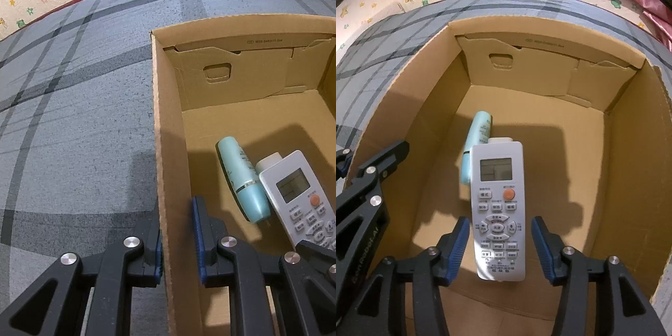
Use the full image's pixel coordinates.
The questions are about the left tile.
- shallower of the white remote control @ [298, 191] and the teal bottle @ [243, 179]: white remote control
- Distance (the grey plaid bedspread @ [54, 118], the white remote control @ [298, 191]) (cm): 35
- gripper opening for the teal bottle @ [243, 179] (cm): 3
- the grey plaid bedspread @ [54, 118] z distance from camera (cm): 30
